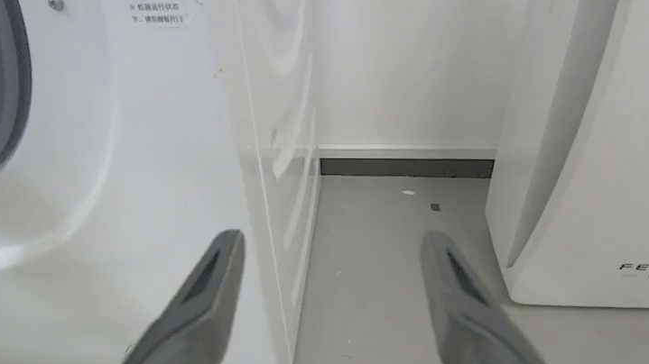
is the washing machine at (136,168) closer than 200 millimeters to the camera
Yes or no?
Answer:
no
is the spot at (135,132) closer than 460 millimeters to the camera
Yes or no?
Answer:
yes
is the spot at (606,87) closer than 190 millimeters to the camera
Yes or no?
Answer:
no
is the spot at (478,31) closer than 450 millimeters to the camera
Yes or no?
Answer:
no
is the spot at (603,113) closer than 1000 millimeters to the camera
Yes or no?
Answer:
yes
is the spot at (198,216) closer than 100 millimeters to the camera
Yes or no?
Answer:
no
